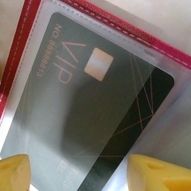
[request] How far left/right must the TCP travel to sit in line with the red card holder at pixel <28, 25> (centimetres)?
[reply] 2.4 cm to the left
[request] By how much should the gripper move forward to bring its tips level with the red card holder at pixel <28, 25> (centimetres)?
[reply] approx. 4.2 cm
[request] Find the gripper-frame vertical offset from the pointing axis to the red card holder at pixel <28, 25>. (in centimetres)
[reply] 4.8 cm up
